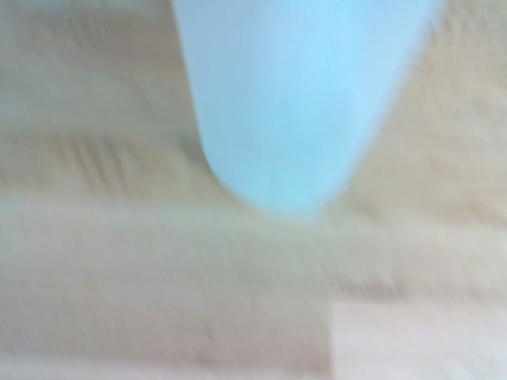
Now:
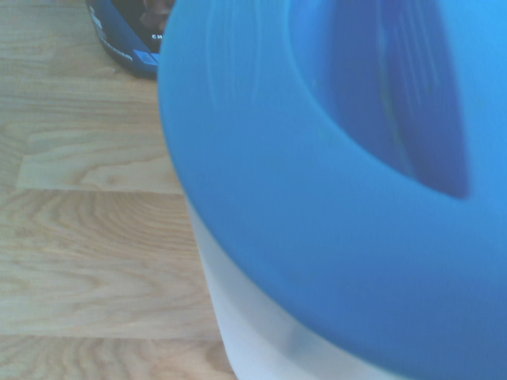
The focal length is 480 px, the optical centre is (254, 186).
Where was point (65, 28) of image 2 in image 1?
out of view
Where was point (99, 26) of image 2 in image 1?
out of view
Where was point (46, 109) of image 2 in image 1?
out of view
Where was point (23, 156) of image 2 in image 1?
[35, 10]
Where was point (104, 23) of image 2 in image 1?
out of view
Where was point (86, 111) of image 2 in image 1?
out of view
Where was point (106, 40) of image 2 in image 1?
out of view
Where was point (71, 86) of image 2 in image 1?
out of view
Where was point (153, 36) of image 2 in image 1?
out of view
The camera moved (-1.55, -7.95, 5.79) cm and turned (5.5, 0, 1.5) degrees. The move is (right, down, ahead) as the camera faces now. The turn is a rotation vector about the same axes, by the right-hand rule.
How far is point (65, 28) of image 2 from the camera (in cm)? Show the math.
Match in image 1: out of view, so can't triangulate
Depth by eye: about 41.3 cm
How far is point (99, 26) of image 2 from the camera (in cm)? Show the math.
Match in image 1: out of view, so can't triangulate
Depth by eye: about 36.2 cm
